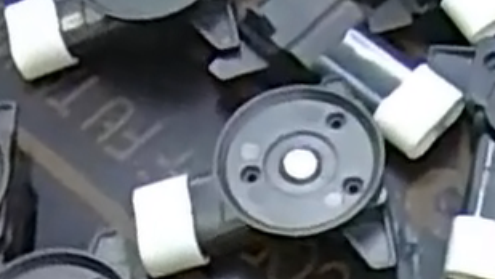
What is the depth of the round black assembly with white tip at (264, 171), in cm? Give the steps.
Edges: (131, 193), (385, 193)
Actual size ≈ 6.6 cm
Apparent size = 385 - 131 = 254 px
Focal length ≈ 1090 px
Distance from the camera = focal length · actual size / apparent size = 1090 · 6.6 / 254 = 28.3 cm
